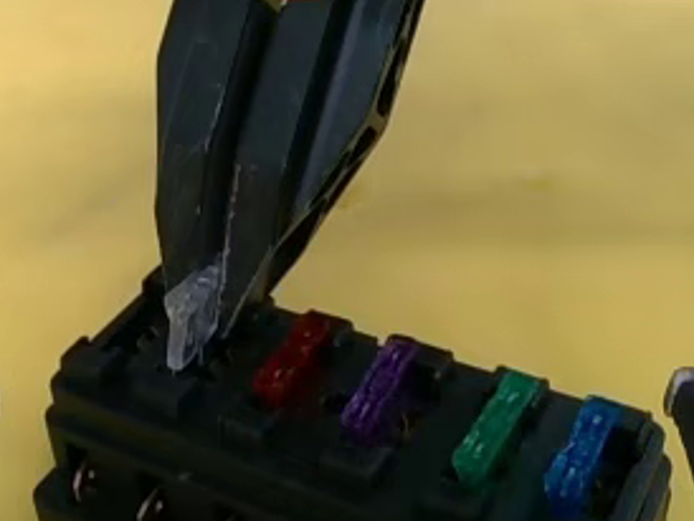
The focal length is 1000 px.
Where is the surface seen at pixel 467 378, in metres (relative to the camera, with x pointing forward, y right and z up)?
(0.158, 0.018, -0.018)

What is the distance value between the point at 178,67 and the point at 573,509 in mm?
87

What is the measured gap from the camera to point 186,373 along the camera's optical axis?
15.8cm

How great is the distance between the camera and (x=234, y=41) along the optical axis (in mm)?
148

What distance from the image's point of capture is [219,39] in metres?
0.149

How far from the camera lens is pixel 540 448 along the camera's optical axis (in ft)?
0.482

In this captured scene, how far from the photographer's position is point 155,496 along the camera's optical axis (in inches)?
6.20

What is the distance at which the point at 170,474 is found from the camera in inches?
5.98

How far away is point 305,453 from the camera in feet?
0.480

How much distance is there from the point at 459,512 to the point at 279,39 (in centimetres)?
7.2

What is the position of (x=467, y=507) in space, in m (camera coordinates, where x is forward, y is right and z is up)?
(0.135, 0.016, -0.033)

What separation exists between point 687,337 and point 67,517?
0.409ft

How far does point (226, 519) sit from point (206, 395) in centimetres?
2.0

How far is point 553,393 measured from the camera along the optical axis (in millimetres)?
155

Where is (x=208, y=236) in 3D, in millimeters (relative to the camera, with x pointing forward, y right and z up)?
(154, -22, 4)

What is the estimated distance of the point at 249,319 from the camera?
166 millimetres

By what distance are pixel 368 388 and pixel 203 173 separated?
41mm

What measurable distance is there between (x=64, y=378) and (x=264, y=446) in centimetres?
3.8
